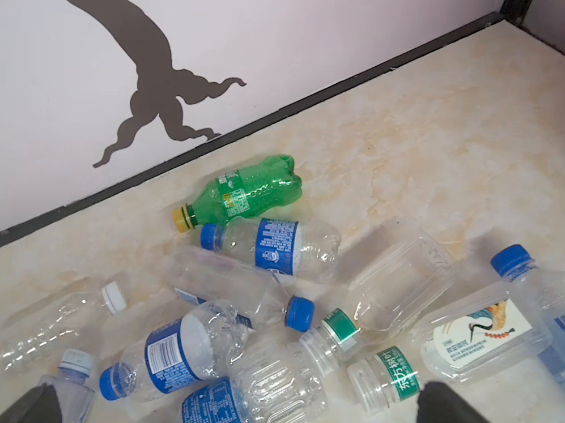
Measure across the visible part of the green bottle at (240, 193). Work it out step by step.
Actual size: about 15.4 cm
Edge pixels: (174, 219), (293, 174)
Size in the image = sqrt((293 - 174)^2 + (219 - 174)^2) = 127 px
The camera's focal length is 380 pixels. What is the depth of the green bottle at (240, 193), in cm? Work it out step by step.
Distance = focal length * actual size / size in the image = 380 * 15.4 / 127 = 46.1 cm
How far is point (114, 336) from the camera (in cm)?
44.0
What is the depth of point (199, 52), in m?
0.52
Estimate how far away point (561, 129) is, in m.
0.49
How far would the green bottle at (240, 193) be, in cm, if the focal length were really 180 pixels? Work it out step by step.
Distance = focal length * actual size / size in the image = 180 * 15.4 / 127 = 21.8 cm
